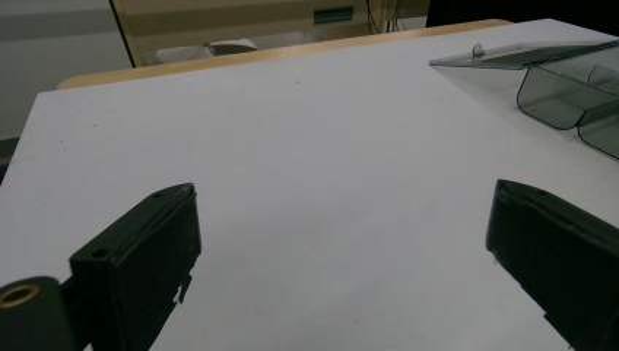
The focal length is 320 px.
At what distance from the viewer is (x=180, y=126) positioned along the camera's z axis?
11.19 inches

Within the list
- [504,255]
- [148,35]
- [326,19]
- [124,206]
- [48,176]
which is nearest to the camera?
[504,255]

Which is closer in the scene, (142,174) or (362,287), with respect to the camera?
(362,287)

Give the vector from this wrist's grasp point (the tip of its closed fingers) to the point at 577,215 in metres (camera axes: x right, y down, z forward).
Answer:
(0.051, 0.002, -0.042)

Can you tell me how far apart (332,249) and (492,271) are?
89 millimetres

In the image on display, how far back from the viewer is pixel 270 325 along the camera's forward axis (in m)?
0.151

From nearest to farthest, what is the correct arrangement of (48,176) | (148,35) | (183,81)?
(48,176), (183,81), (148,35)

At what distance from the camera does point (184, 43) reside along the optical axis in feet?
4.171

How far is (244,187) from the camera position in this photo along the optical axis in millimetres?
224

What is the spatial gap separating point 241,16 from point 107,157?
4.089ft

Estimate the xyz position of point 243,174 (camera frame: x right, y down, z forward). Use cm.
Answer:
(-4.9, -0.1, 23.4)

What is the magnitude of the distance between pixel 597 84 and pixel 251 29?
127.0cm

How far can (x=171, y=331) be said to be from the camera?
0.148 m

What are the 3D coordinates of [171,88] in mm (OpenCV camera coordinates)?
(-149, -94, 341)

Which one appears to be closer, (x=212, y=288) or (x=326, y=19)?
(x=212, y=288)

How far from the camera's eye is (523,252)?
0.267 feet

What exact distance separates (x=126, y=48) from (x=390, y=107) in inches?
48.65

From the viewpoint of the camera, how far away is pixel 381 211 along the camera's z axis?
0.208 meters

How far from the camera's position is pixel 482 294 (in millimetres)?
164

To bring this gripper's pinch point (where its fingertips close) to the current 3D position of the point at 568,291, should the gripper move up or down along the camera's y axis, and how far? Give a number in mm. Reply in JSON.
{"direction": "down", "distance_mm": 18}

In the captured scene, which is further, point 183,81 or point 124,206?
point 183,81

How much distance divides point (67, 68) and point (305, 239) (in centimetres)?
134.7

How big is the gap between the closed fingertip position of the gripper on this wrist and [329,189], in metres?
0.110

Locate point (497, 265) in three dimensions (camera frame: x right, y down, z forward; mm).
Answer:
(105, 50, 177)

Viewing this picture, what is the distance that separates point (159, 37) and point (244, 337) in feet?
4.438

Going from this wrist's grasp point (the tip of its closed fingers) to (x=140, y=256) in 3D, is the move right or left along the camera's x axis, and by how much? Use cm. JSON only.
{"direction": "left", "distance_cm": 4.4}

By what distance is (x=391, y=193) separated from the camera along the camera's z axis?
8.68 inches
